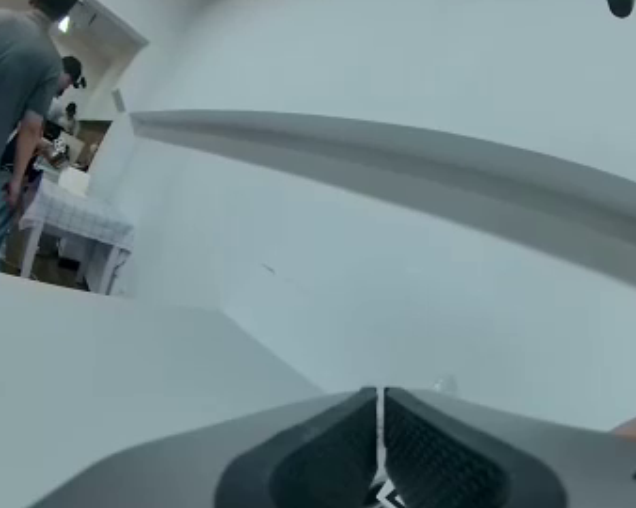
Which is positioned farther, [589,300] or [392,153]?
[392,153]

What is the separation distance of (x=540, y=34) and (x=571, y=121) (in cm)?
31.3

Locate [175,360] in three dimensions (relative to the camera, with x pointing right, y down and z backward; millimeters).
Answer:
(-337, 246, -632)

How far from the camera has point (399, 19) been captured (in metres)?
0.76

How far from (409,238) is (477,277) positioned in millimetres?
210

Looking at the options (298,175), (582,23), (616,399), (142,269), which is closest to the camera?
(616,399)

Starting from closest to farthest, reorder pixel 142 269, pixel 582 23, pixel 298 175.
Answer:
pixel 582 23, pixel 298 175, pixel 142 269

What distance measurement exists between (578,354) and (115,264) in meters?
2.31

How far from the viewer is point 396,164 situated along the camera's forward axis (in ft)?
2.67

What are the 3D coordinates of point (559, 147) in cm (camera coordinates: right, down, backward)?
(48.0, -21.9, -42.2)

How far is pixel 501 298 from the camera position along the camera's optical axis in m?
0.57

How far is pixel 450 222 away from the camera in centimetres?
68.0

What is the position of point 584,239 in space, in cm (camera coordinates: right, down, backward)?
(61.0, -3.0, -47.9)

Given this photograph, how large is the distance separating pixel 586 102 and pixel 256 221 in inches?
42.61

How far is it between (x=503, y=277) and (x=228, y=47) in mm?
1777

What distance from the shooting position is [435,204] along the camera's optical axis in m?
0.71

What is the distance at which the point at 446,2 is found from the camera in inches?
26.59

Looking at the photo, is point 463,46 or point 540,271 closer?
point 540,271

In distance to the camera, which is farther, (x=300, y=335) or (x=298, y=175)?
(x=298, y=175)

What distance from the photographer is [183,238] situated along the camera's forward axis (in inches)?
54.13

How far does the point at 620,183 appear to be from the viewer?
359 millimetres

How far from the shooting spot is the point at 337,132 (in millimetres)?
877

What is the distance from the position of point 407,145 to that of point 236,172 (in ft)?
2.67
